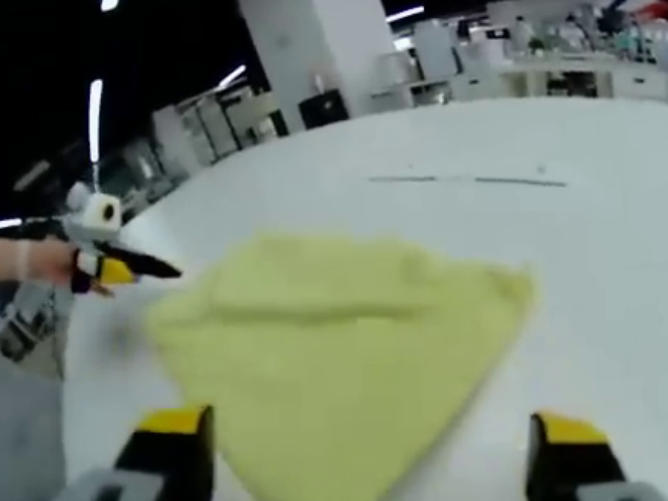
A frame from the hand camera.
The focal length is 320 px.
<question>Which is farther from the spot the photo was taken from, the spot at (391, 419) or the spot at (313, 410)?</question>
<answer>The spot at (313, 410).</answer>
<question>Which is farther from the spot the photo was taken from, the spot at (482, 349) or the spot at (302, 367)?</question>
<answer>The spot at (302, 367).</answer>
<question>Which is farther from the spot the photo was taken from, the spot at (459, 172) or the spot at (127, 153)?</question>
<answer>The spot at (127, 153).</answer>
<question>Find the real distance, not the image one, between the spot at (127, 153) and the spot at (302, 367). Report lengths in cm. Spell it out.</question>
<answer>Six hundred twenty-four centimetres.</answer>
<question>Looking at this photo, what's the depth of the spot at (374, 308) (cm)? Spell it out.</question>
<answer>Twenty-one centimetres.</answer>
